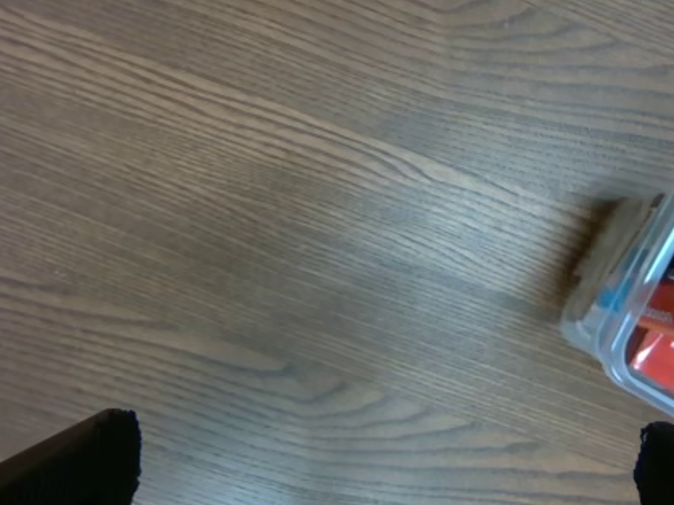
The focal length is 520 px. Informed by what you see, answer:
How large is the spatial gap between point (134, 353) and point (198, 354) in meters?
0.042

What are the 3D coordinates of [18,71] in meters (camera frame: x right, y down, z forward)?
(-0.205, -0.117, 0.358)

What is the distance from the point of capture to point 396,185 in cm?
35.0

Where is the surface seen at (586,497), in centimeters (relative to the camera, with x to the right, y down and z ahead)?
(17.6, 17.3, 35.0)

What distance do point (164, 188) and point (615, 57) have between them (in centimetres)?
31.8

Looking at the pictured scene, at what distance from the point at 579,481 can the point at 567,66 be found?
28.9cm

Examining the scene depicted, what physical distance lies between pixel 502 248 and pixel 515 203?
0.032 m

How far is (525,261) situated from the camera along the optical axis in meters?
0.348

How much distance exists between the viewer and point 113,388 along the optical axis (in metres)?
0.360

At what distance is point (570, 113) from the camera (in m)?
0.345

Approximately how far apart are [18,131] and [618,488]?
18.64 inches

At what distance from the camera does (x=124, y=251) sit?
358mm

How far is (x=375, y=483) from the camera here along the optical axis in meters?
0.355

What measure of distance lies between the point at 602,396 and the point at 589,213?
0.129 m

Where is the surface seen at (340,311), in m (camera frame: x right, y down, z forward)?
(0.003, 0.039, 0.353)

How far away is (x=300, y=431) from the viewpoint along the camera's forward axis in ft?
1.168

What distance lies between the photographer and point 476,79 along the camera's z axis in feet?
1.137

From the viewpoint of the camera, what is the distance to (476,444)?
352 millimetres
